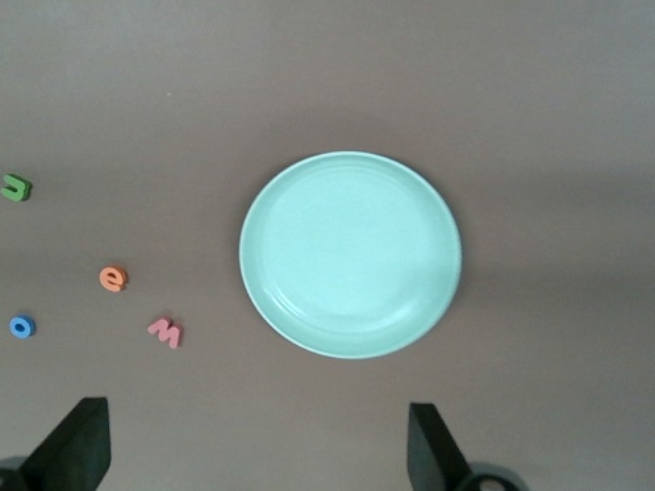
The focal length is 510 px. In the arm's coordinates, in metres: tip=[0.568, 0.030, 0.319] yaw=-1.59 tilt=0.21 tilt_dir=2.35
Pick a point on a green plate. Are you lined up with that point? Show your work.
Green plate: pixel (349, 254)
Spot straight below the gripper: (332, 201)
Error right in the picture ≈ 0.017 m
Error up in the picture ≈ -0.052 m
Picture right, in the arm's axes = (cos(yaw), sin(yaw)) = (cos(-1.59), sin(-1.59)) = (-0.019, -1.000)
Picture up, in the arm's axes = (-sin(yaw), cos(yaw)) = (1.000, -0.019)
Move = error right × picture right + error up × picture up = 0.017 × (-0.019, -1.000) + (-0.052) × (1.000, -0.019) = (-0.052, -0.016) m
Goal = tip + move = (0.568, 0.030) + (-0.052, -0.016) = (0.516, 0.014) m
Distance to move = √((-0.052)² + (-0.016)²) = 0.054 m
Lined up (within 0.02 m)? 0.054 ≥ 0.02, so no
